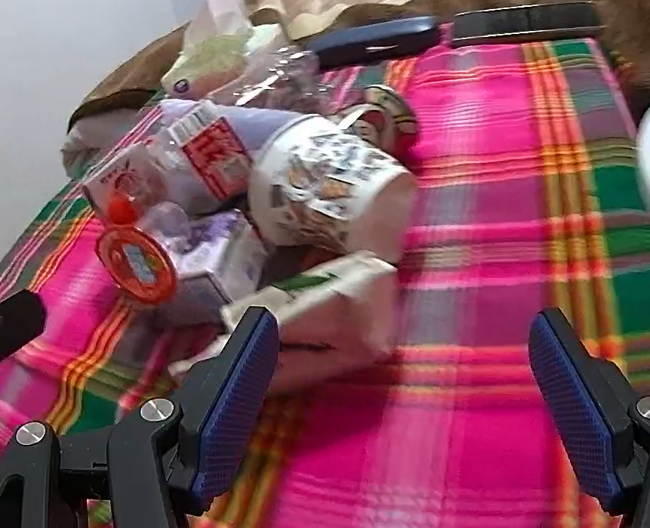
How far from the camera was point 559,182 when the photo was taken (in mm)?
230

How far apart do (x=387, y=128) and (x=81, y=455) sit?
233mm

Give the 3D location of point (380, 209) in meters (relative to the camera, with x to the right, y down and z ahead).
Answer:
(0.025, -0.024, 0.208)

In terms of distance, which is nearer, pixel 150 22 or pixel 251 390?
pixel 251 390

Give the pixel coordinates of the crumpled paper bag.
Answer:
(334, 307)

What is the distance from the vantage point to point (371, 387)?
0.618ft

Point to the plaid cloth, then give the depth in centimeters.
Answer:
[454, 492], 14.4 centimeters

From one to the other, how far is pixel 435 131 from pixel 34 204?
56.94 inches

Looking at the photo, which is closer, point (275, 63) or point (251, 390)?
point (251, 390)

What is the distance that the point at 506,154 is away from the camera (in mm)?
264

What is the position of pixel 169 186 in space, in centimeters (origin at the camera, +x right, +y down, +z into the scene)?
(-9.7, -4.4, 27.3)

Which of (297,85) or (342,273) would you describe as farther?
(297,85)

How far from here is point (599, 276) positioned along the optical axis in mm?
181

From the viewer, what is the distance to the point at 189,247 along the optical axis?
243mm

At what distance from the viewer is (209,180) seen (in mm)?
255

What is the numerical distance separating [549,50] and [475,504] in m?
0.366

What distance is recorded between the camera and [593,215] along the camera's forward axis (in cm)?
20.5

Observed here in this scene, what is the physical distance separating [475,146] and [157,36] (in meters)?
1.915

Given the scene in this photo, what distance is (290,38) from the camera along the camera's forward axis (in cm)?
78.2
